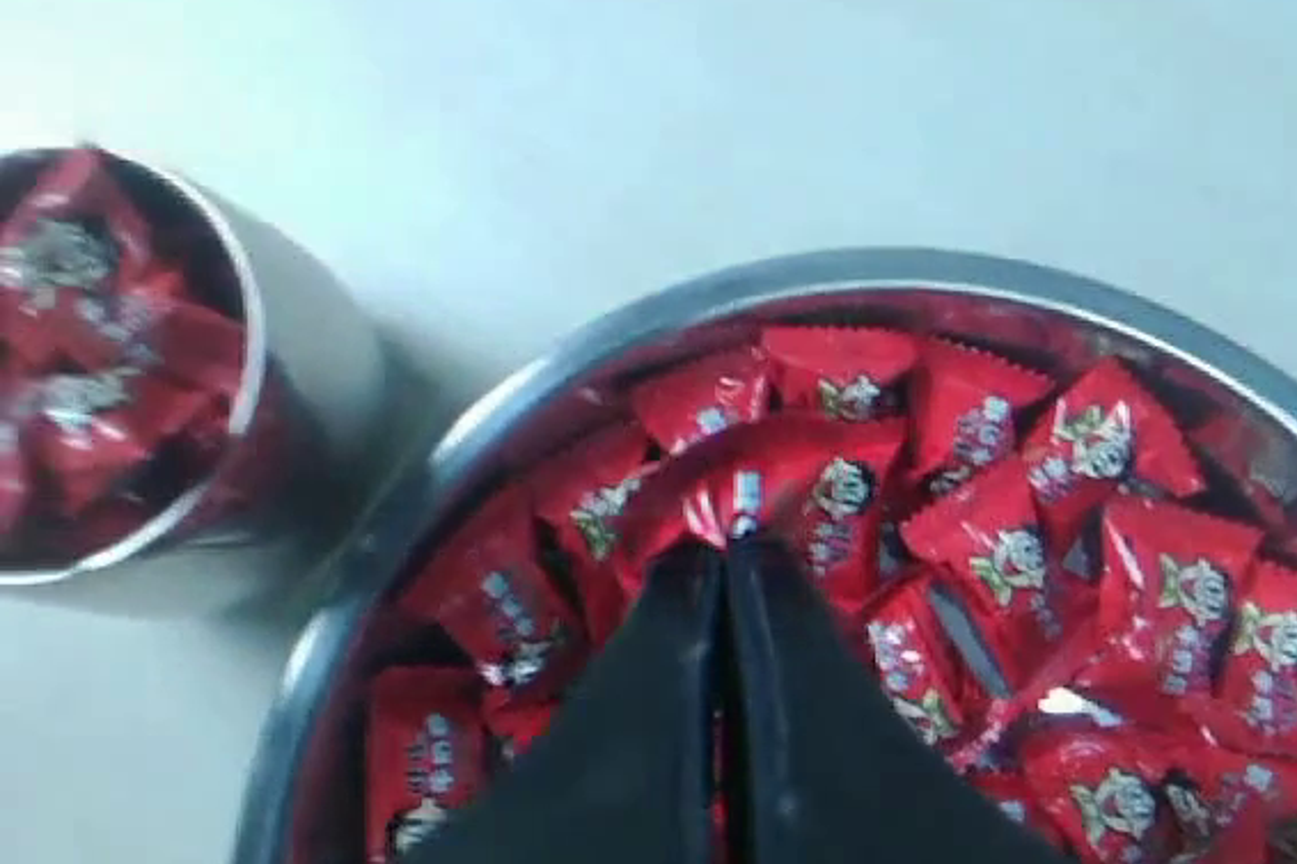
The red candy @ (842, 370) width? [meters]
0.017
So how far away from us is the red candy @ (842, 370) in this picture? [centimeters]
21.4
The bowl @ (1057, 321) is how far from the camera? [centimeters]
21.1
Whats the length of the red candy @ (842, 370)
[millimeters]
24
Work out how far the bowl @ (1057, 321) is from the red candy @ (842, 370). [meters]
0.041
